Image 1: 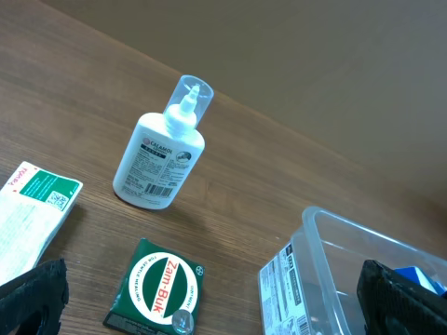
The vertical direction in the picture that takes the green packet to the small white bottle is up.
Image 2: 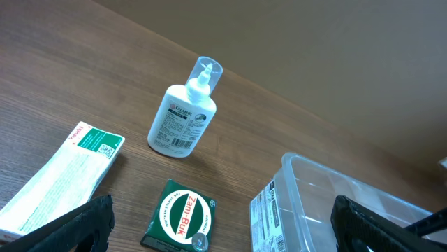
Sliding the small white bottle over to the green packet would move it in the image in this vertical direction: down.
